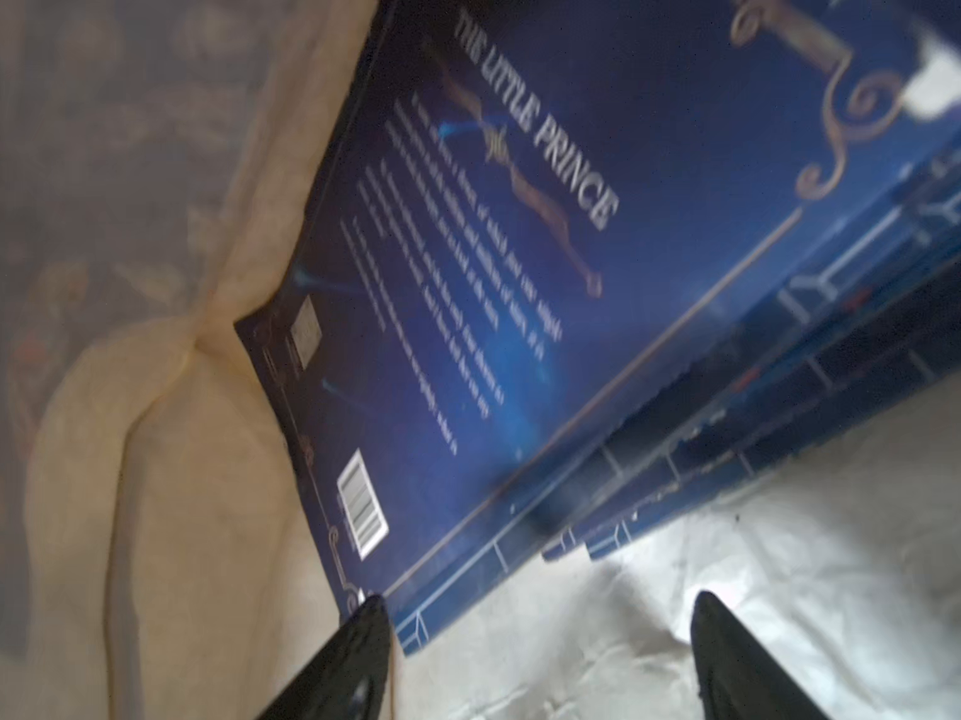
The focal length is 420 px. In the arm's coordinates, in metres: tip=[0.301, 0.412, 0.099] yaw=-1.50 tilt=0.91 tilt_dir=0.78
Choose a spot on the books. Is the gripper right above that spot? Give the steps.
Books: at (566, 294)
Spot straight below the gripper: (668, 563)
Error right in the picture ≈ 0.008 m, ignoring height (the point only appears left of the landing spot because of the viewpoint)
Error up in the picture ≈ 0.069 m
Picture right, in the arm's axes = (cos(yaw), sin(yaw)) = (cos(-1.50), sin(-1.50)) = (0.071, -0.997)
Picture up, in the arm's axes = (-sin(yaw), cos(yaw)) = (0.997, 0.071)
Move = error right × picture right + error up × picture up = 0.008 × (0.071, -0.997) + 0.069 × (0.997, 0.071) = (0.069, -0.003) m
New position = tip + move = (0.301, 0.412) + (0.069, -0.003) = (0.370, 0.409) m
Distance to move = √(0.069² + (-0.003)²) = 0.069 m
Lined up (within 0.02 m)? 0.069 ≥ 0.02, so no
